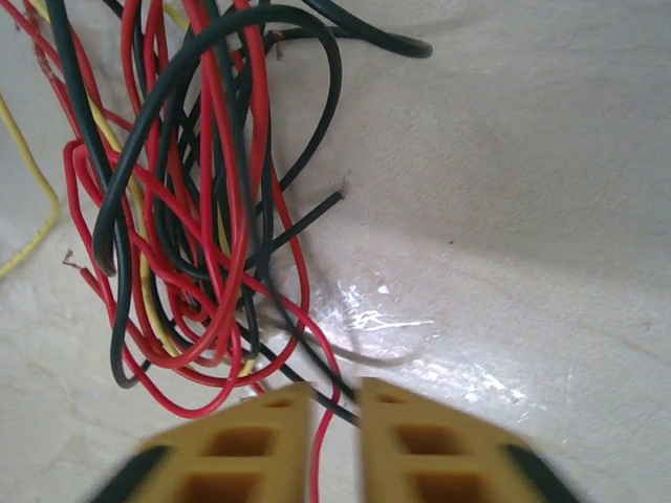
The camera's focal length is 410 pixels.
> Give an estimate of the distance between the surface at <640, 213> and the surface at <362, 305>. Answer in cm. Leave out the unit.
9.0
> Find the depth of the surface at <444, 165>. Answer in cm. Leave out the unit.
13.1
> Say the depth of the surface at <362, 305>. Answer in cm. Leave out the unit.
15.1
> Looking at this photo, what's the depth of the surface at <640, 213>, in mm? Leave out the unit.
117
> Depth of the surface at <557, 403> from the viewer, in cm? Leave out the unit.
13.6
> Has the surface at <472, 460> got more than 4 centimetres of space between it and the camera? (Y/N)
Y
